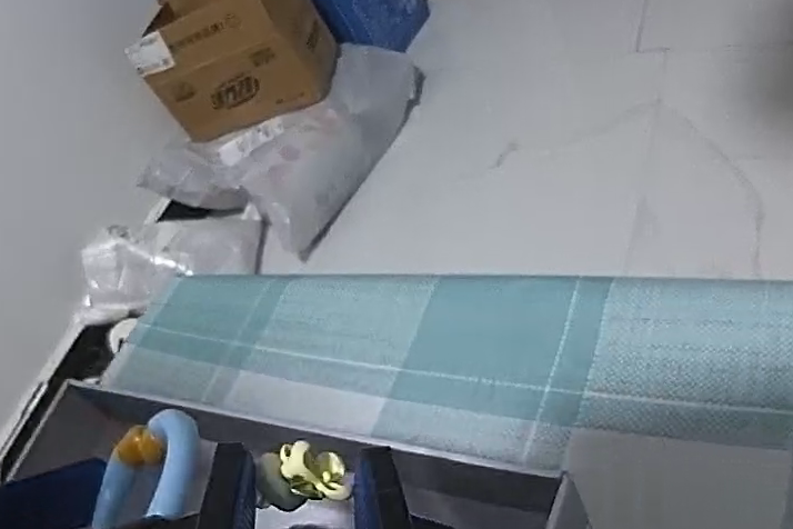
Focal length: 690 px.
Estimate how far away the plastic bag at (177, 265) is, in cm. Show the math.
True size ≈ 28.1 cm
Edge pixels: (85, 276), (258, 256)
Apparent size = √((258 − 85)² + (276 − 256)²) = 174 px
Distance = focal length × true size ÷ apparent size = 690 × 28.1 ÷ 174 = 111.4 cm
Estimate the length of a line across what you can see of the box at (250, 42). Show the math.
True size ≈ 29.2 cm
Edge pixels: (155, 92), (315, 8)
Apparent size = √((315 − 155)² + (92 − 8)²) = 181 px
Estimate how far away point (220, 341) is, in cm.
31.0
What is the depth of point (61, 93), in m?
1.030
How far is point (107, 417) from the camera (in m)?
0.246
